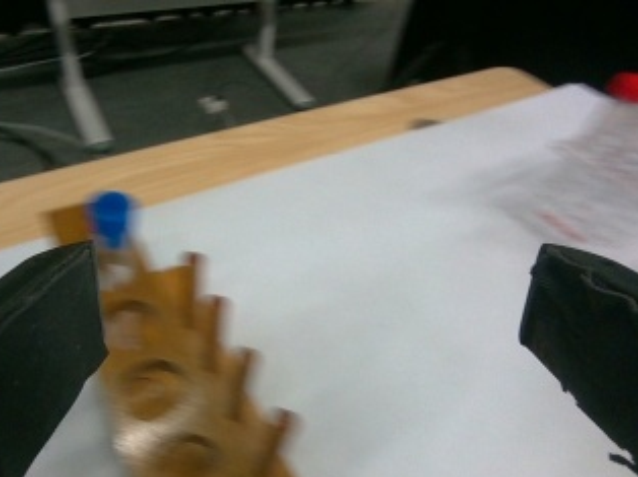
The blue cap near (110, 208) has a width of 1.3 cm.
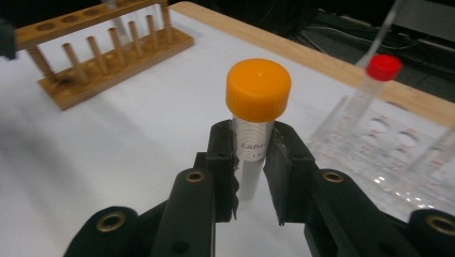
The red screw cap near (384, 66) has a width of 1.9 cm.
